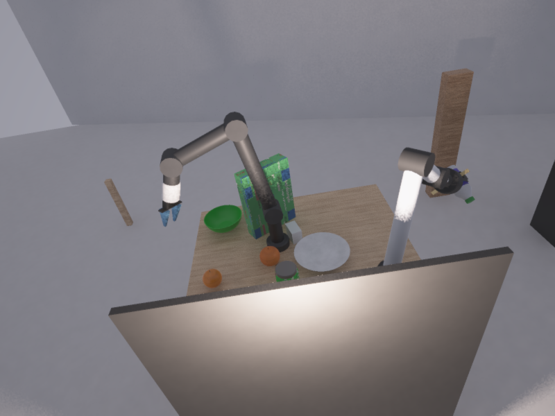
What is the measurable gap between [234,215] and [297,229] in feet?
1.114

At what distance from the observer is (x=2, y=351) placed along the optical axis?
6.861 feet

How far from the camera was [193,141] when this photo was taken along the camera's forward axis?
3.402 feet

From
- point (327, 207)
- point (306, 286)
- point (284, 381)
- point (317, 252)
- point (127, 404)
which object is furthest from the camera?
point (127, 404)

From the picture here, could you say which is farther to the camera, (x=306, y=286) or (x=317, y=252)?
(x=317, y=252)

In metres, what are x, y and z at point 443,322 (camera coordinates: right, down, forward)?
(0.405, 0.280, 0.824)

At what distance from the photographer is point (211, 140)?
102.2cm

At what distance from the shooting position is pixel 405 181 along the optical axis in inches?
33.95

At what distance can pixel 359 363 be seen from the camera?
90.5cm

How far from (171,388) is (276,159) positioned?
825mm

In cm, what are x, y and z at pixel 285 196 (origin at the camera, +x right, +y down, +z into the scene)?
(3.3, -4.7, 138.0)

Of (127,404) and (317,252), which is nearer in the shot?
(317,252)

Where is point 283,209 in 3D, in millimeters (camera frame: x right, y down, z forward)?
(24, 4, 1404)

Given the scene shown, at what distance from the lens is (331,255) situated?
1.251 meters

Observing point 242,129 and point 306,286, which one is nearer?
point 306,286

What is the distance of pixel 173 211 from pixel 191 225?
172.5 cm

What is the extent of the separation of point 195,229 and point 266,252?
1.725 m

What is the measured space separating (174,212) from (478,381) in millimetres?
1568

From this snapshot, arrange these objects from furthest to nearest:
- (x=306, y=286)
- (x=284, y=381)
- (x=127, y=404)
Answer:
(x=127, y=404) → (x=284, y=381) → (x=306, y=286)

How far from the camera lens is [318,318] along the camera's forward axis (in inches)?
30.57

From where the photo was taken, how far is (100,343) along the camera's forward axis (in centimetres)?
203.9

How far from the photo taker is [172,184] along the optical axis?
1.082 meters

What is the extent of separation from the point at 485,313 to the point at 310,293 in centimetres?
44.6
